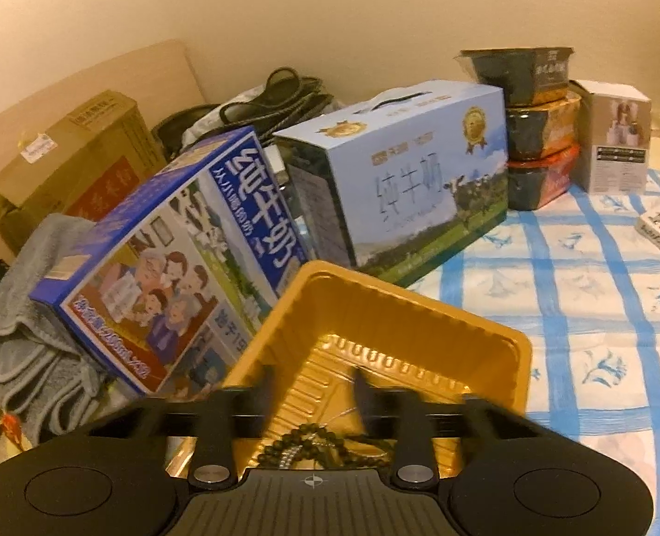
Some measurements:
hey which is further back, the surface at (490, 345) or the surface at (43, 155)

surface at (43, 155)

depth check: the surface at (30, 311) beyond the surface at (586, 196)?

nope

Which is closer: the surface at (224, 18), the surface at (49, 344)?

surface at (49, 344)

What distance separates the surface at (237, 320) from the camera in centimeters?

34

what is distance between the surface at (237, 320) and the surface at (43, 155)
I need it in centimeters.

57

